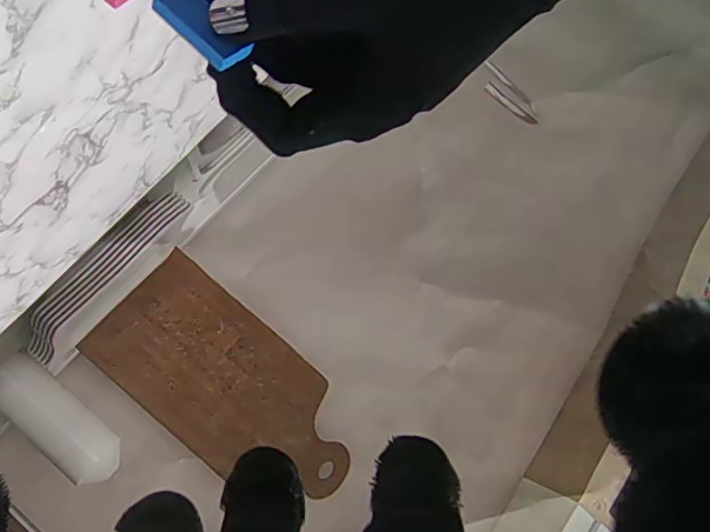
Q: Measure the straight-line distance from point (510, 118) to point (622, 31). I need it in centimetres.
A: 29.4 centimetres.
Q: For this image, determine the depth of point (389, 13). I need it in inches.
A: 9.8 inches.
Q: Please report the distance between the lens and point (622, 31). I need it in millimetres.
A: 1115 millimetres.
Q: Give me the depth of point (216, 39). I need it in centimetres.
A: 25.8 centimetres.
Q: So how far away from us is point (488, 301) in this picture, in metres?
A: 0.854 metres.
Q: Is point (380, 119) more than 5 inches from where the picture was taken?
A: Yes.
